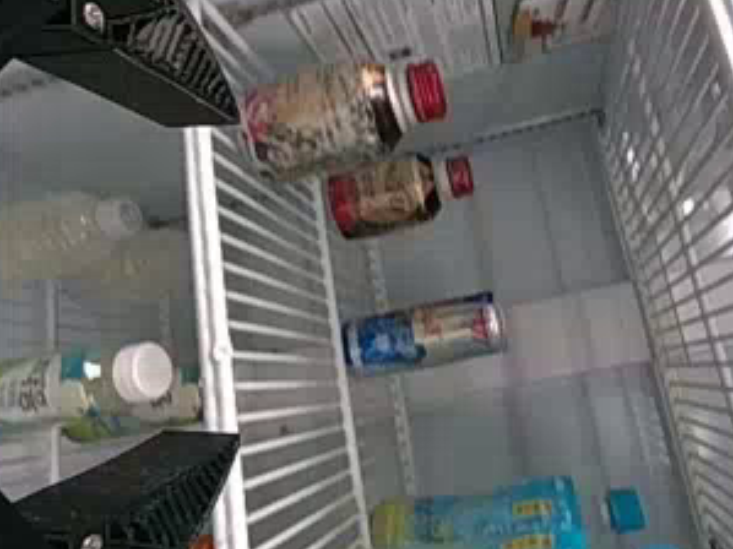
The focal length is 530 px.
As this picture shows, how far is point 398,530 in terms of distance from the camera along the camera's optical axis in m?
0.400

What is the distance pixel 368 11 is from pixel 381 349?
253 mm

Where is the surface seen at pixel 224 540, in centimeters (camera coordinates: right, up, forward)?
(-6.7, -12.7, 26.1)

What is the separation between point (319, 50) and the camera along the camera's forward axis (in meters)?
0.417

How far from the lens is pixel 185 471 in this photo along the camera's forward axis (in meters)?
0.147

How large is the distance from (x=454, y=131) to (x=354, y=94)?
10.62 inches

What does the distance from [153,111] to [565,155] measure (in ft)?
1.707

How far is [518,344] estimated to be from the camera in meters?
0.559

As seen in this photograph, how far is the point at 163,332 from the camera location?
0.692 meters

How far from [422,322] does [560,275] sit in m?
0.226

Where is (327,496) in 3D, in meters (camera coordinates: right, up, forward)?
(-0.027, -0.162, 0.392)

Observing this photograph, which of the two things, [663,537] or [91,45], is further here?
[663,537]

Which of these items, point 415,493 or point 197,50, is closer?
point 197,50

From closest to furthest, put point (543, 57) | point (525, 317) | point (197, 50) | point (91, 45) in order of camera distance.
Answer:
point (91, 45)
point (197, 50)
point (543, 57)
point (525, 317)

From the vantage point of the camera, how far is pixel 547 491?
0.380m

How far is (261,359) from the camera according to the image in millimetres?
328

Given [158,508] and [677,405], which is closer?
[158,508]

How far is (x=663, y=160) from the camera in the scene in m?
0.371

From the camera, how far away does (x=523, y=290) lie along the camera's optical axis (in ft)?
1.904

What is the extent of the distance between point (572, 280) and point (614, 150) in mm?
145

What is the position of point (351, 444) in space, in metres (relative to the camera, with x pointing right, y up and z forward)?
(-0.010, -0.133, 0.419)

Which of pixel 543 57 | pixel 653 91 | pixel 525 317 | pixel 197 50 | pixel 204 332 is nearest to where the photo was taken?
pixel 197 50

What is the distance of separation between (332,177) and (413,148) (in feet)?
0.486
